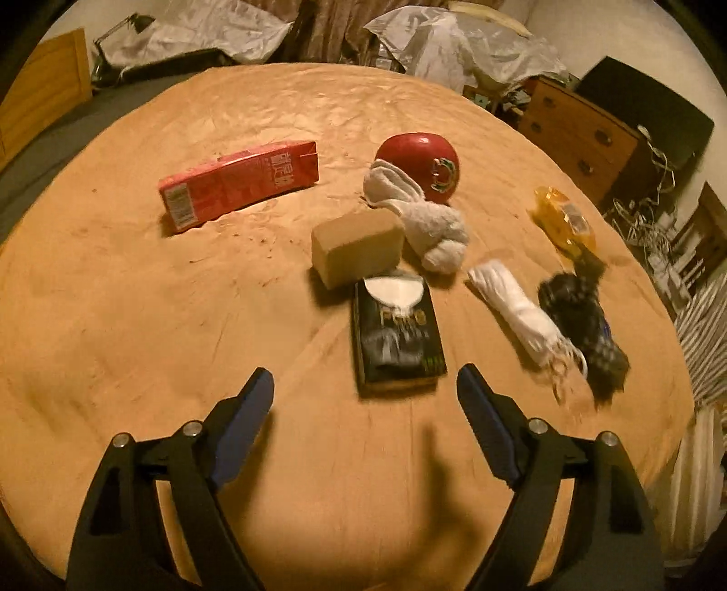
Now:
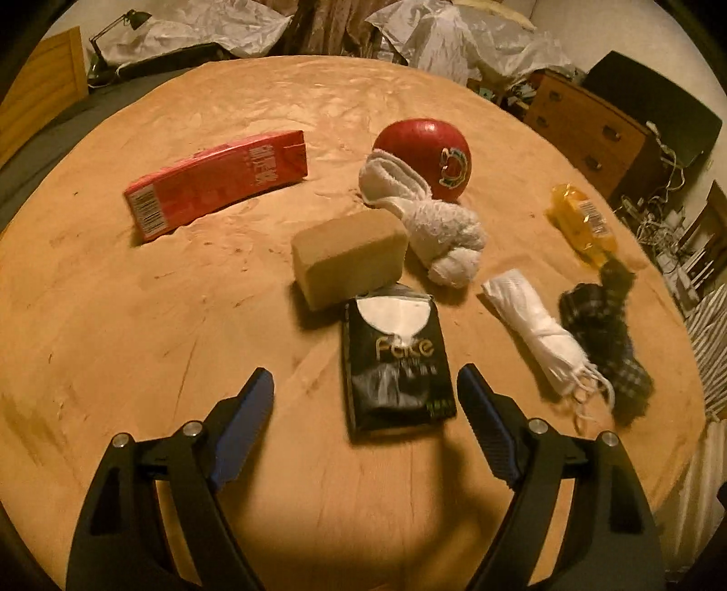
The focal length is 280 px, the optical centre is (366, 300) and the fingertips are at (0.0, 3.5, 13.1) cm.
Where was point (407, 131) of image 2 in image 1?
[404, 144]
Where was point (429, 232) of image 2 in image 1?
[421, 227]
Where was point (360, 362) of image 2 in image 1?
[368, 328]
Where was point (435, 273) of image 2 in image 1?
[427, 261]
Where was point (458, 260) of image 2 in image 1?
[446, 251]
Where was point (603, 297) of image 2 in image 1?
[577, 283]
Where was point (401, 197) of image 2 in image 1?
[399, 199]
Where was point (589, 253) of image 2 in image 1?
[569, 249]
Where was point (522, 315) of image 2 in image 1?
[502, 297]
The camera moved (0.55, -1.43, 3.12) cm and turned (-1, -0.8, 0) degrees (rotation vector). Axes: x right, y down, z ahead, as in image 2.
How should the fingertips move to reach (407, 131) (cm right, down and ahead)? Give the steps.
In image 1: (404, 144)
Lens distortion: too large to triangulate
Estimated depth ~ 16.2 cm
Right of the camera ~ 2.8 cm
Down from the camera ~ -11.4 cm
Offset = (right, down, depth) - fingertips = (2.8, -11.4, 16.2) - (0.0, 3.5, 13.1) = (2.8, -14.9, 3.1) cm
Between the fingers? no
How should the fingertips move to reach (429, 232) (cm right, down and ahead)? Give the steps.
In image 1: (421, 227)
Lens distortion: small
With the camera's turn undone = (421, 227) rotated by (1, 0.8, 0) degrees = (425, 222)
Parallax in y = 222 - 232 = -10 px
Pixels from centre = 222 - 300 = -78 px
Depth = (focal length * move down - pixels from centre * move ahead) / parallax = (280 * (-1.43) - (-78) * 3.12) / (-10) = (-400.4 - (-243.36)) / (-10) = -157.04 / (-10) = 15.7 cm
Right of the camera ~ 3.6 cm
Down from the camera ~ -4.0 cm
Offset = (right, down, depth) - fingertips = (3.6, -4.0, 15.7) - (0.0, 3.5, 13.1) = (3.6, -7.5, 2.6) cm
Between the fingers? no
